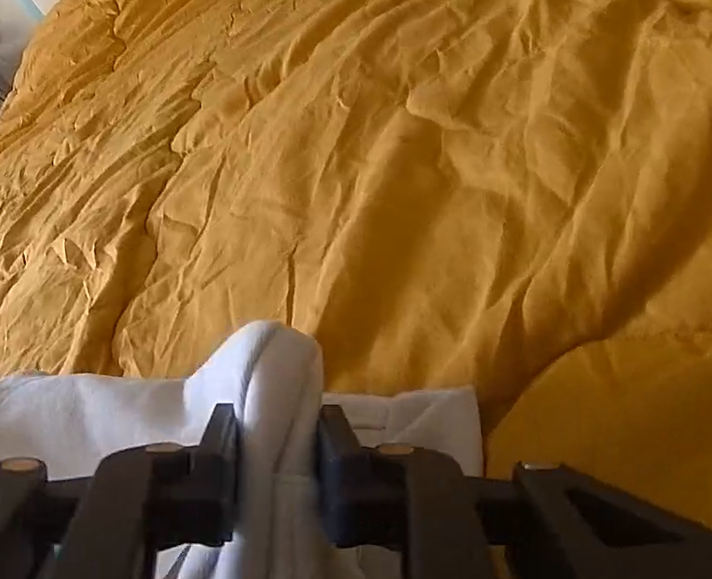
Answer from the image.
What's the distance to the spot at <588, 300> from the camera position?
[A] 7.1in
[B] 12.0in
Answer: A
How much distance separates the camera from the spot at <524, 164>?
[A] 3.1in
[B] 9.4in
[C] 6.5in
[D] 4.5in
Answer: B
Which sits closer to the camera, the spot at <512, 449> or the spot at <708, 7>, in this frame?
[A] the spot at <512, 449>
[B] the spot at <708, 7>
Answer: A
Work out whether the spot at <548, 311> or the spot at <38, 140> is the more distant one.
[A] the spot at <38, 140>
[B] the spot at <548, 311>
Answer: A
